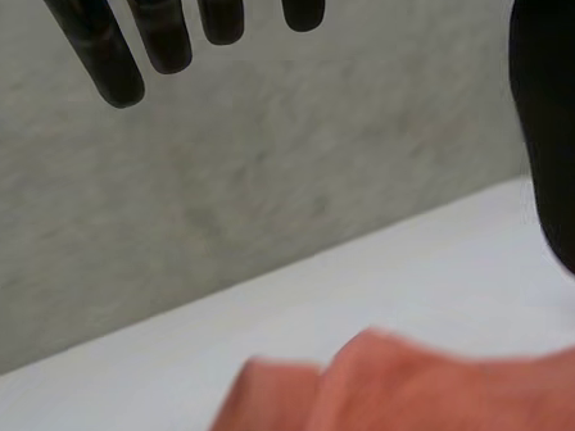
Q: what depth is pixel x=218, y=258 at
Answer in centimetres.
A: 71.2 centimetres.
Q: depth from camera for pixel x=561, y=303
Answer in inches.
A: 16.6 inches.
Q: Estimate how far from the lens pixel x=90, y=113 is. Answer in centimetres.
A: 62.7 centimetres.
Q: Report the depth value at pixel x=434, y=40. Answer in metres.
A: 0.847 metres.
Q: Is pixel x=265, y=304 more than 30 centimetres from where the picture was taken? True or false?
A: True.
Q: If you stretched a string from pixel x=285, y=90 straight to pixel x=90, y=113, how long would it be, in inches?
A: 10.5 inches.
